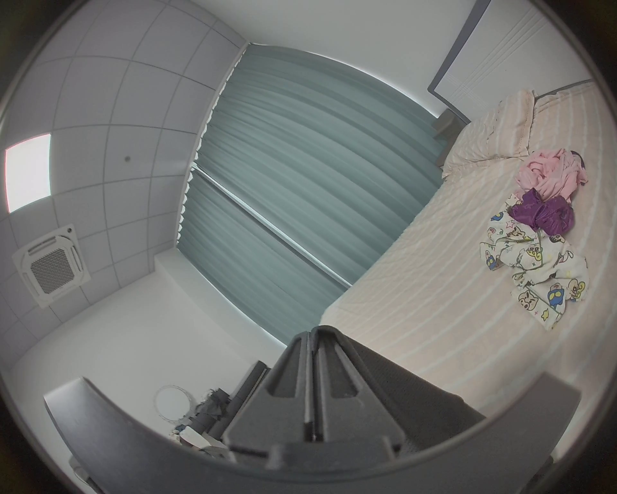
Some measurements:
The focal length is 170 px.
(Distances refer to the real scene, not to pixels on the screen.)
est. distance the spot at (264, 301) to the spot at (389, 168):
217 cm.
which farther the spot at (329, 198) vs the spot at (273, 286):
The spot at (273, 286).
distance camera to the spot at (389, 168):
127 cm.
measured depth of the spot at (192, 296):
217 cm.
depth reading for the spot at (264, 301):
222 cm.
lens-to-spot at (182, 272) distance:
233 cm.
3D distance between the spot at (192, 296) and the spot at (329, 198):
240 cm.
